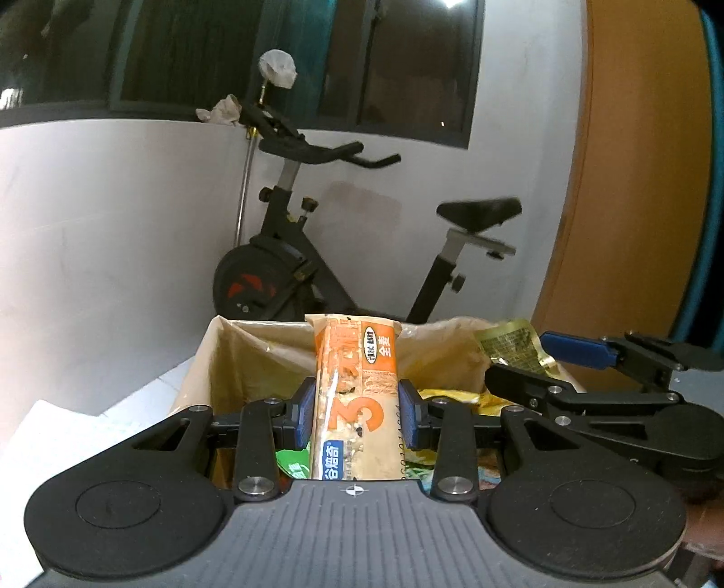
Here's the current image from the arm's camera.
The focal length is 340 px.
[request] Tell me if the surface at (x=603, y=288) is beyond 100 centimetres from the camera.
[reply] no
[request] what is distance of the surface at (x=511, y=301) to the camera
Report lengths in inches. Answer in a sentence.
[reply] The estimated depth of the surface at (x=511, y=301) from the camera is 43.3 inches.
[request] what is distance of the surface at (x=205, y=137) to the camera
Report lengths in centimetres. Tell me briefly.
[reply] The depth of the surface at (x=205, y=137) is 107.7 centimetres.
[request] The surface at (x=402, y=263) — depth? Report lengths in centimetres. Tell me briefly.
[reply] The surface at (x=402, y=263) is at a depth of 123.2 centimetres.
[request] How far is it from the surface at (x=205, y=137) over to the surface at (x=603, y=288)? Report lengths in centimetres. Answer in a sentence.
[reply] In the real scene, the surface at (x=205, y=137) and the surface at (x=603, y=288) are separated by 132.8 centimetres, point to point.
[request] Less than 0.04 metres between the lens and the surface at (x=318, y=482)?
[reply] no
